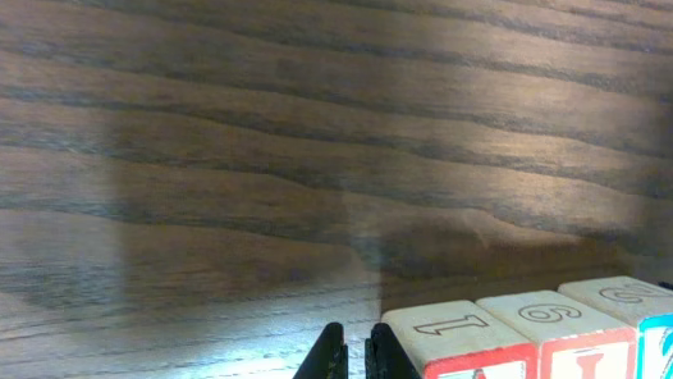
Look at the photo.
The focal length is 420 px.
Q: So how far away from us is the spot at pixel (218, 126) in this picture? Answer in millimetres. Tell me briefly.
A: The estimated depth of the spot at pixel (218, 126) from the camera is 105 millimetres.
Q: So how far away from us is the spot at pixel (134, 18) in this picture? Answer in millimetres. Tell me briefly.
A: The estimated depth of the spot at pixel (134, 18) from the camera is 98 millimetres.
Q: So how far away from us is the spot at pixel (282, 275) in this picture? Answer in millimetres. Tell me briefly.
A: The estimated depth of the spot at pixel (282, 275) from the camera is 111 millimetres.
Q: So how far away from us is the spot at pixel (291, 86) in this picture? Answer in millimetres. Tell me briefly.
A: The estimated depth of the spot at pixel (291, 86) from the camera is 108 millimetres.
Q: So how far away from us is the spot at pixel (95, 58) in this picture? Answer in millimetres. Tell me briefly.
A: The estimated depth of the spot at pixel (95, 58) from the camera is 97 millimetres.
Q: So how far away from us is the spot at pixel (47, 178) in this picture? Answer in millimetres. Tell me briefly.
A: The estimated depth of the spot at pixel (47, 178) from the camera is 97 millimetres.
